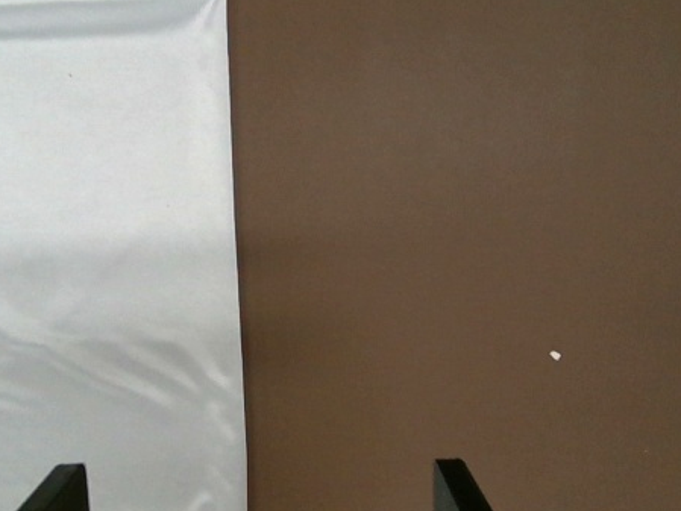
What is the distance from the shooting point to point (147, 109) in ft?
1.75

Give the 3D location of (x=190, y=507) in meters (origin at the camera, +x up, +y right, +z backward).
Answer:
(-0.256, -0.153, -0.586)

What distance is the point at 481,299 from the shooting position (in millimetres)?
567

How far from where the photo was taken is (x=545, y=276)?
1.856ft

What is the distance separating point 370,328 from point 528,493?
0.23 metres

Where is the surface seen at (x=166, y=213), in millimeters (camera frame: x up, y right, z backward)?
(40, -166, -548)

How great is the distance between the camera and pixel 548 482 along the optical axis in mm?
594

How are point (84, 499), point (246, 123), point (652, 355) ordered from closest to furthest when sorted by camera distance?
1. point (84, 499)
2. point (246, 123)
3. point (652, 355)

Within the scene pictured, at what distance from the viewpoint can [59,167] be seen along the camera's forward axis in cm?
53.9

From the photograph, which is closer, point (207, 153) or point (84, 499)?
point (84, 499)

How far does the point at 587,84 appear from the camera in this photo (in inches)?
21.37

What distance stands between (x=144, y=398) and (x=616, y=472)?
0.47 m

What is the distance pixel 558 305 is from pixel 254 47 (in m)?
0.37

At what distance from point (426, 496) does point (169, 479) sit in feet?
0.85

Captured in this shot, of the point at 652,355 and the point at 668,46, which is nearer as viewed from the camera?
the point at 668,46

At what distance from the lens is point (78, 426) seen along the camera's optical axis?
57.2 centimetres

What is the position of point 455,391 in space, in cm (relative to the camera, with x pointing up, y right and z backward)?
(-13.3, 11.1, -57.9)

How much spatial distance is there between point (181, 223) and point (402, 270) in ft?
0.70

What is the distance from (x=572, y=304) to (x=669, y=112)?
19.3 cm

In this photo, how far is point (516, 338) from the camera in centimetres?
57.3

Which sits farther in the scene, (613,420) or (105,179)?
(613,420)

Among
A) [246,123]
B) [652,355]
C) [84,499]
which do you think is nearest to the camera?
[84,499]

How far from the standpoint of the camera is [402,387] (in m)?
0.58
